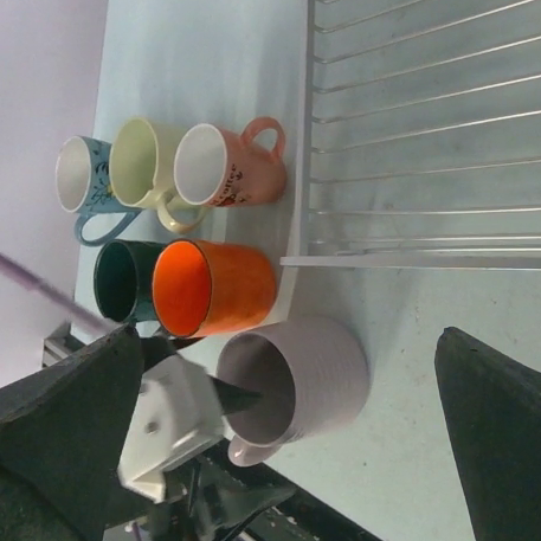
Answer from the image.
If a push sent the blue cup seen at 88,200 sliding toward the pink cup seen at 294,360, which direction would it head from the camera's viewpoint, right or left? right
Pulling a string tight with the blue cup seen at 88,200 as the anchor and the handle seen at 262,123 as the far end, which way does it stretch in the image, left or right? right
